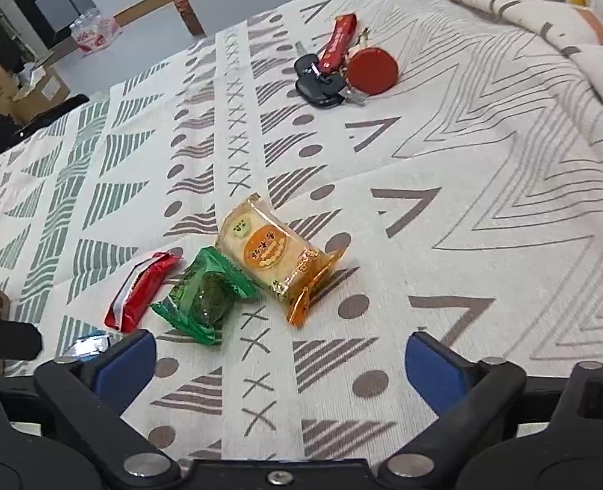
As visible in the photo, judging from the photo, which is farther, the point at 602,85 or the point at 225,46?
the point at 225,46

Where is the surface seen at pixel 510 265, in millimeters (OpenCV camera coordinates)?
(109, 12, 216)

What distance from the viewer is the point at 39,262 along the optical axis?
1.312 feet

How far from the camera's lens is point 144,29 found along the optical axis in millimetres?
2184

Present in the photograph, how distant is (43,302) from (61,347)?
0.066 meters

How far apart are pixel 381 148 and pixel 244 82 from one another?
0.203m

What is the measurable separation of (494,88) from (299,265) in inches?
6.89

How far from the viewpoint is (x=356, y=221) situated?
0.279m

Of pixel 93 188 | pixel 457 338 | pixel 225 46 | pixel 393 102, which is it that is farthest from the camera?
pixel 225 46

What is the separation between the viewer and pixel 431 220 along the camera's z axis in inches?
10.13

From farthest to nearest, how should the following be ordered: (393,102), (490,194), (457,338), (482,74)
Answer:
1. (393,102)
2. (482,74)
3. (490,194)
4. (457,338)

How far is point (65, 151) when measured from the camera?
53.0 cm

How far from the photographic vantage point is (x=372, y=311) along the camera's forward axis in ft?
0.777

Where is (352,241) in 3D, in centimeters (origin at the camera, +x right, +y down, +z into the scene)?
(3.1, -0.2, 27.1)

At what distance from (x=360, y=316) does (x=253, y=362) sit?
65 mm

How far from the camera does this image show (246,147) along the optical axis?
378 millimetres

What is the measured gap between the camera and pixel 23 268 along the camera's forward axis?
0.406 meters

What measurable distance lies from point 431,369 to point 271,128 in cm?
30.2

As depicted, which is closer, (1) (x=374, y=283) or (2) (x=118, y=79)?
(1) (x=374, y=283)

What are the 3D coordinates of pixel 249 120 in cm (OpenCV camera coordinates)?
(-4.7, -11.5, 40.1)

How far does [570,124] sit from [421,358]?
186 millimetres

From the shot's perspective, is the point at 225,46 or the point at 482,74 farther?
the point at 225,46

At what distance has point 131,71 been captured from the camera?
6.040 feet
